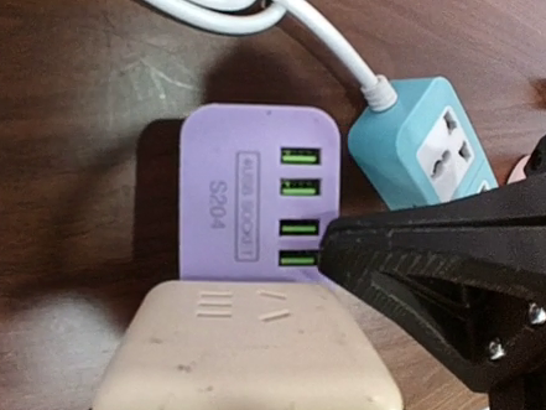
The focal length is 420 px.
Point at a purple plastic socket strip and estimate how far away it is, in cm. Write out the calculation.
Position in the image: (258, 164)
Edge pixels: (179, 191), (338, 194)
Size in pixels = √((338 − 179)² + (194 − 191)²) = 159 px
Actual size ≈ 4.7 cm
Depth = focal length × actual size ÷ size in pixels = 420 × 4.7 ÷ 159 = 12.4 cm
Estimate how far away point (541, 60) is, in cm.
26.5
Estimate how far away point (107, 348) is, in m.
0.150
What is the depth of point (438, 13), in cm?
20.3
